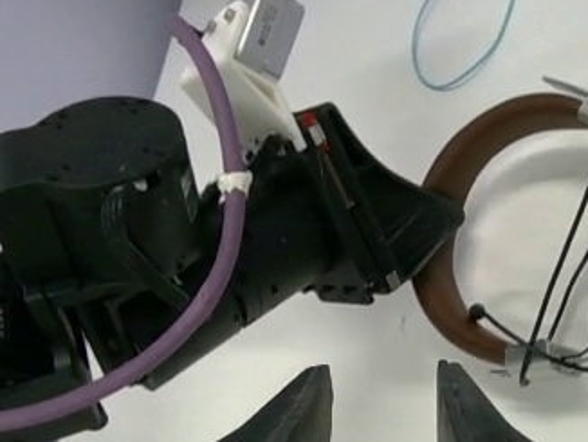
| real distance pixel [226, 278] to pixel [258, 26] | 11.4 cm. |
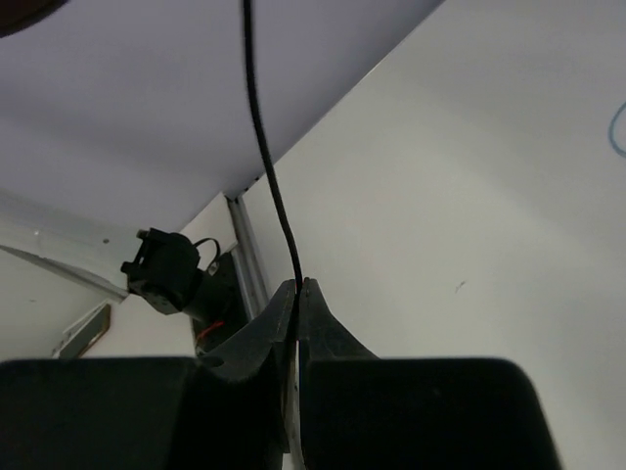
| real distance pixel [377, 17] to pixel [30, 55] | 55.1 cm. |
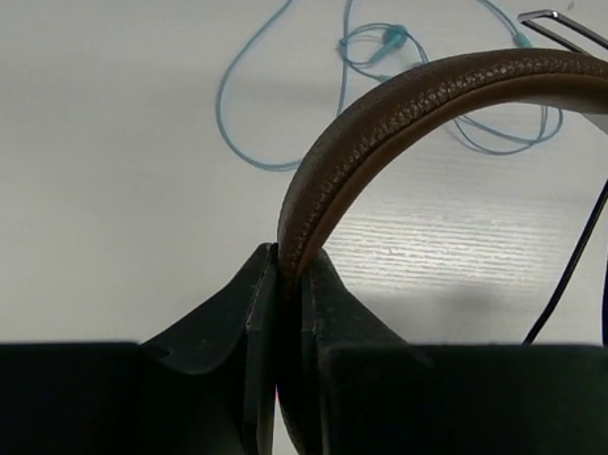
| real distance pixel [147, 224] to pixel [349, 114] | 21.5 cm. |
